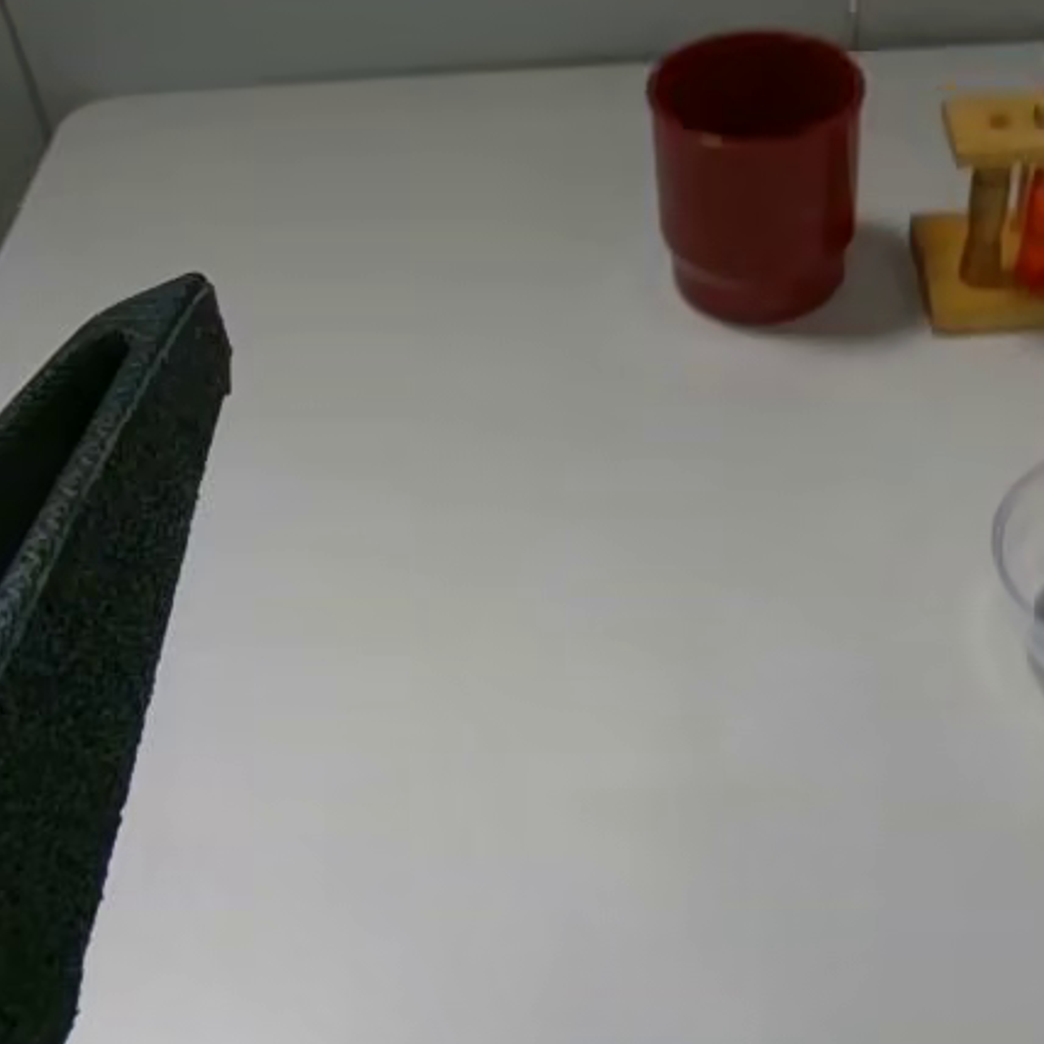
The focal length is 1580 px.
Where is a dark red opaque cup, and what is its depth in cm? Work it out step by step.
Position in the image: (750, 93)
Opposite edges: (754, 32), (754, 323)
Apparent span = 323 - 32 = 291 px
True span ≈ 11.4 cm
Distance from the camera = focal length · true span / apparent span = 1580 · 11.4 / 291 = 61.9 cm
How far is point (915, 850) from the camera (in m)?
0.447
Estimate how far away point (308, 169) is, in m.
0.717
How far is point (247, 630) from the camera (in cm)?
51.8
